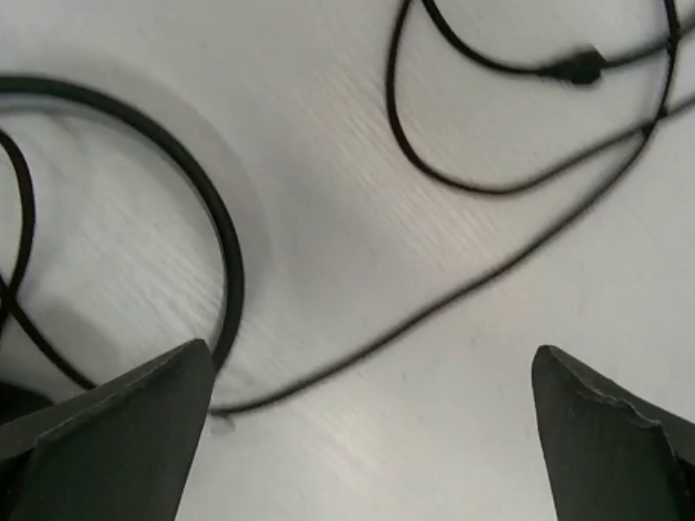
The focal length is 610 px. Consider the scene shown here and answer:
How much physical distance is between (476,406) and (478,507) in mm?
58

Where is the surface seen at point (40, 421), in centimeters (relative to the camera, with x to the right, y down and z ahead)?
(-4.8, 2.5, 9.7)

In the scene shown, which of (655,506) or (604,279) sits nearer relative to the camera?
(655,506)

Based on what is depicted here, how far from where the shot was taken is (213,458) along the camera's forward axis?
29.7 cm

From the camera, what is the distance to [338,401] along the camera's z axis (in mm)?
297

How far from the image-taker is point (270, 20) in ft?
0.889

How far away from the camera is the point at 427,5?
272 millimetres

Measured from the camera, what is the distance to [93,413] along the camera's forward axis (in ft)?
0.321

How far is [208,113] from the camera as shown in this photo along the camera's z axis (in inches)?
10.82

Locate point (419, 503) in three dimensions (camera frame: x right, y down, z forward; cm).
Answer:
(3.8, 12.7, 30.8)

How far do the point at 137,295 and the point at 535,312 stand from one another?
19.1 cm

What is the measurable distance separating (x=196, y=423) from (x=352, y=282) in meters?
0.156

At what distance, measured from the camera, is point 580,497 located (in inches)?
4.32

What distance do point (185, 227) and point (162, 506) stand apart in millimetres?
176

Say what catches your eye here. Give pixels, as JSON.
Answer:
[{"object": "cord", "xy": [520, 190]}]

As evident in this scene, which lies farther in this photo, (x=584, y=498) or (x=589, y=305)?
(x=589, y=305)

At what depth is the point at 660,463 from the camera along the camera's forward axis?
7.6 centimetres

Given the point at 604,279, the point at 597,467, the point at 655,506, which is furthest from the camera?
the point at 604,279
